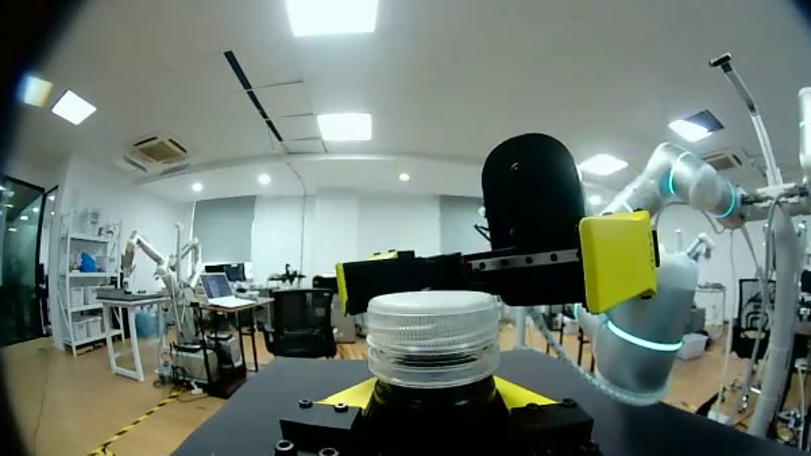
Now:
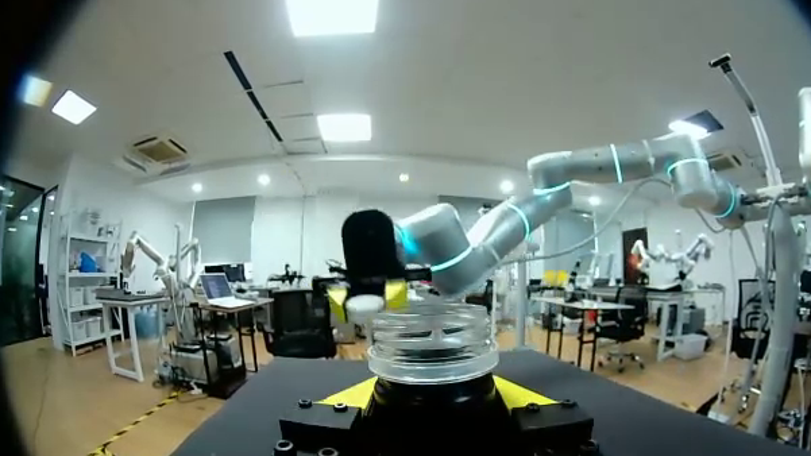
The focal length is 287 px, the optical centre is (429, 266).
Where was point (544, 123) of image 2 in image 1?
[544, 122]
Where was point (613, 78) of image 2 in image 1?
[613, 78]
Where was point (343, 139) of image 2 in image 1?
[343, 139]
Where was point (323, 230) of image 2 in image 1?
[323, 229]
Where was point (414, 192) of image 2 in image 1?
[415, 191]
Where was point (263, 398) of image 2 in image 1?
[264, 398]
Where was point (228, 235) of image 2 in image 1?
[229, 234]
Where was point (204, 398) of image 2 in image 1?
[204, 398]
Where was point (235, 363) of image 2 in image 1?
[235, 363]
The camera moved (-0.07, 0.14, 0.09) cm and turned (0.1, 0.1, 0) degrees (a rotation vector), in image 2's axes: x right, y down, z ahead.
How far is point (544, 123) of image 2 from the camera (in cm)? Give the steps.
In image 1: (544, 122)
Lens distortion: too large to triangulate
Depth by eye ≈ 222.8 cm
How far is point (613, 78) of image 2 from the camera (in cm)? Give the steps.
In image 1: (613, 78)
Lens distortion: too large to triangulate
Depth by eye ≈ 142.1 cm
